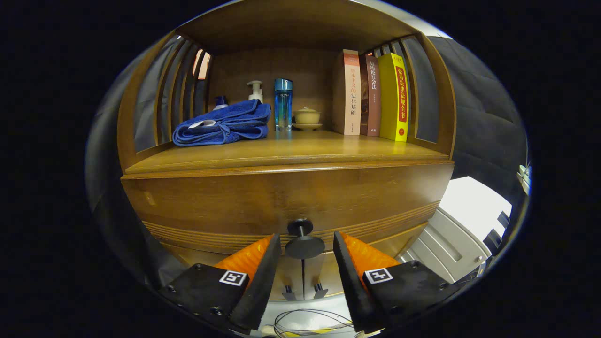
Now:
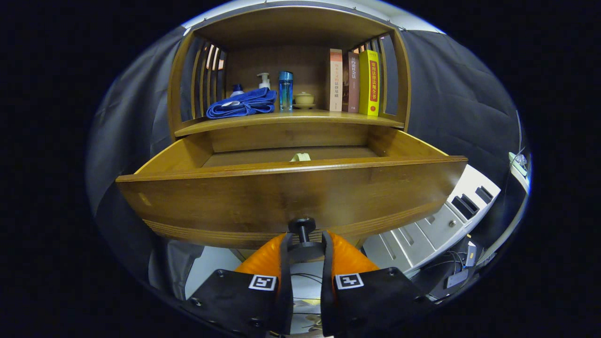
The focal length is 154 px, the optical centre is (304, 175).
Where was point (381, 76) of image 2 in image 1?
[411, 88]
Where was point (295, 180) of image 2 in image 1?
moved
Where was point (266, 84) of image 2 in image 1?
[258, 96]
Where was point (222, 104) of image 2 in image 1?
[191, 125]
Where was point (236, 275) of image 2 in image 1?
on the gripper
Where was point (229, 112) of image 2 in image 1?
[201, 137]
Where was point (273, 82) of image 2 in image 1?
[267, 93]
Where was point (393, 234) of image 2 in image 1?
hidden
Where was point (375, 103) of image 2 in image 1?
[404, 124]
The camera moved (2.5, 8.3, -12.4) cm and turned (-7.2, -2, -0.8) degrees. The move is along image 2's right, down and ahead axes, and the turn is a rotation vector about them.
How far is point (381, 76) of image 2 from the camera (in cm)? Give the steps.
Same point in image 1: (411, 88)
Lens distortion: too large to triangulate
Depth ~ 30.7 cm
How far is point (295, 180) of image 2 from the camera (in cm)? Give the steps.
Same point in image 1: it moved, so can't triangulate
Depth ~ 12.1 cm
